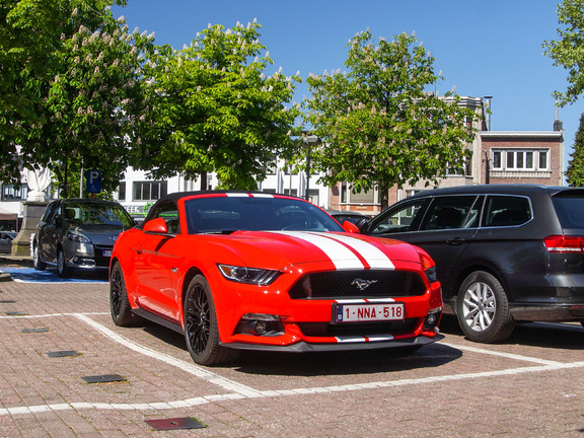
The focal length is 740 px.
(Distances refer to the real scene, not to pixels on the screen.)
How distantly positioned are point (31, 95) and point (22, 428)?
13572mm

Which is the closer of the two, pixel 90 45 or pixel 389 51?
pixel 90 45

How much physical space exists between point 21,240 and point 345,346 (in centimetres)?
2685

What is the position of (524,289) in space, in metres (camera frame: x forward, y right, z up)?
(7.35, 2.31, -0.70)

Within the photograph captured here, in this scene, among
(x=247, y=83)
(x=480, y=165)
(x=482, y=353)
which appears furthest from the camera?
(x=480, y=165)

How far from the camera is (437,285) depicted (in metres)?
6.36

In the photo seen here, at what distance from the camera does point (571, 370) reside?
20.5 ft

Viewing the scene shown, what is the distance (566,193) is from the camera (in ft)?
24.9

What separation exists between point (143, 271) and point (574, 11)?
102 ft

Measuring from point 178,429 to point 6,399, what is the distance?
1.40 meters

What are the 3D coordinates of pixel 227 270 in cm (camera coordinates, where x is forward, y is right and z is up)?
(578, -51, -40)

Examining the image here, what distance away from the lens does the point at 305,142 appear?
115ft

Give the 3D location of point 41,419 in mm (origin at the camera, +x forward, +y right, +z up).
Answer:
(4322, -1477, -1178)

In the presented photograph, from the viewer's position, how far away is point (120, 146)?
78.3 feet

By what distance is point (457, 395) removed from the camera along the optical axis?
5113 mm

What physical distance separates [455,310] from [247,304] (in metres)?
3.39

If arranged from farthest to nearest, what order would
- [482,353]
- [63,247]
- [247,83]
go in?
1. [247,83]
2. [63,247]
3. [482,353]

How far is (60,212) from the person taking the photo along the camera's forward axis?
17494mm

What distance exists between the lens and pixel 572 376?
5.95 m

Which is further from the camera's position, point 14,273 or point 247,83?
point 247,83

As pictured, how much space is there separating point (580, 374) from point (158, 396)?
3436 millimetres

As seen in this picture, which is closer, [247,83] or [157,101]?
[157,101]

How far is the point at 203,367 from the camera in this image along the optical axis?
6.08 m
